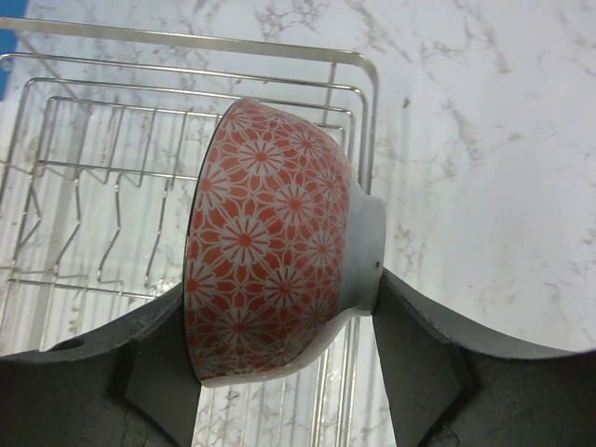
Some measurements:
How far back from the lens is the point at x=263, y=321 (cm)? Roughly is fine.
10 cm

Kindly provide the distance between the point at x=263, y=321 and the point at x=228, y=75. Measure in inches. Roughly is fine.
13 in

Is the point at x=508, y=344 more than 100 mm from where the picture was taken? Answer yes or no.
No

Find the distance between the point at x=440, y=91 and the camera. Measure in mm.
363 mm

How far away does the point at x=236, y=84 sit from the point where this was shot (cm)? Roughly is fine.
37 cm

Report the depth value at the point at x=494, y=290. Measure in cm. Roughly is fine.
34 cm

